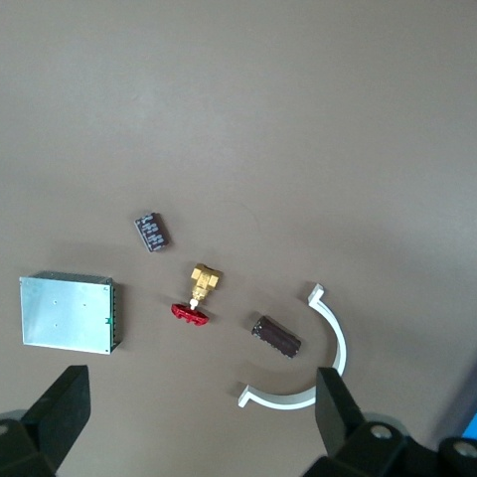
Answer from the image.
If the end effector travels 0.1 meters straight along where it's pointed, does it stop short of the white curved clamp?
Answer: Yes.
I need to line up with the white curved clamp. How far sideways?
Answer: 0.111 meters to the right.
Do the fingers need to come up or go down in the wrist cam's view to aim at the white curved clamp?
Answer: In the picture, down.
